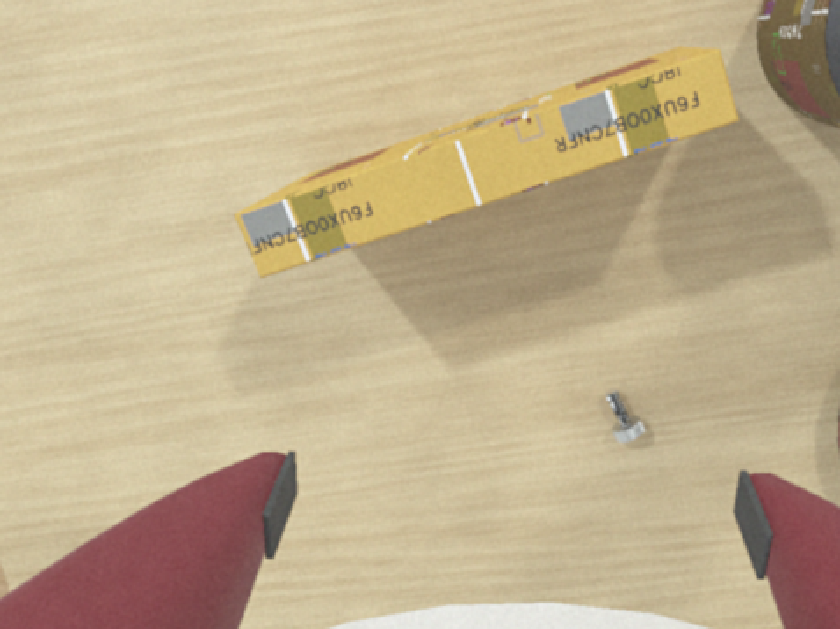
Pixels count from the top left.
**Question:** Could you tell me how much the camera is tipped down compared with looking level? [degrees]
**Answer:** About 72°

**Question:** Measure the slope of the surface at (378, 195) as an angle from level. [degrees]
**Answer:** About 0°

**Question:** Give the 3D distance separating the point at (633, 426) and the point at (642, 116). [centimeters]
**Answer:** About 16.7 cm

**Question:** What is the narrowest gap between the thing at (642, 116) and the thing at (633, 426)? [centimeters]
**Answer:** About 10.8 cm

